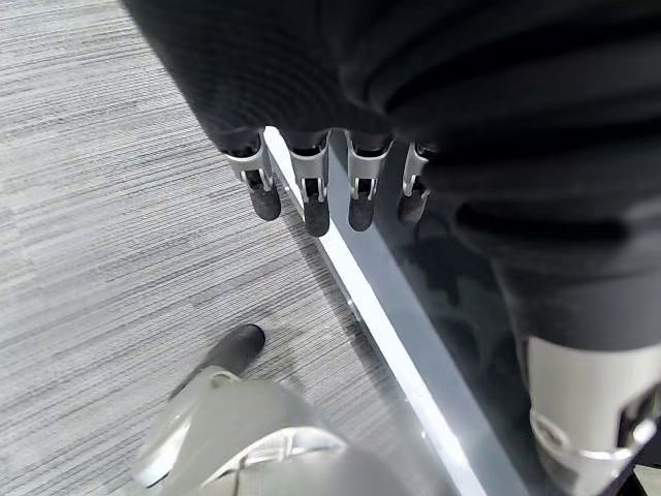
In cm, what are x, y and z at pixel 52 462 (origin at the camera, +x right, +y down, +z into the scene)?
(-40.2, 27.6, 45.0)

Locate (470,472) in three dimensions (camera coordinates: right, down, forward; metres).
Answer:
(0.180, 0.280, 0.440)

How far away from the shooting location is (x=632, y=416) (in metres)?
0.066

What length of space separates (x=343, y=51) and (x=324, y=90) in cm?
1.2

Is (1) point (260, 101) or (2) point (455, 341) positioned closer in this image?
(1) point (260, 101)

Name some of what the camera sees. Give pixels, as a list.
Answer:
- floor (115, 207)

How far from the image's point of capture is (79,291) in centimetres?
49.5

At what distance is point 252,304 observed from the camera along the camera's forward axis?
1.816 ft

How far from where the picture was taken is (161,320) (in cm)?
51.5

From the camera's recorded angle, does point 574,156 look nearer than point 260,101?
Yes

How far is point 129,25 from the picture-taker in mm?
606

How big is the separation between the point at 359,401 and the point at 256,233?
347 mm

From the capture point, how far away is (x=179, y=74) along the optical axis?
6.8cm

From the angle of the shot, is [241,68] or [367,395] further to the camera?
[367,395]

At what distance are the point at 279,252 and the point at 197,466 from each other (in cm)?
42.7

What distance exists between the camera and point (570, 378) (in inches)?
2.67

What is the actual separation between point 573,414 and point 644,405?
0.013 m

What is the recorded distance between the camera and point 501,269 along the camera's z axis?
6.7 cm
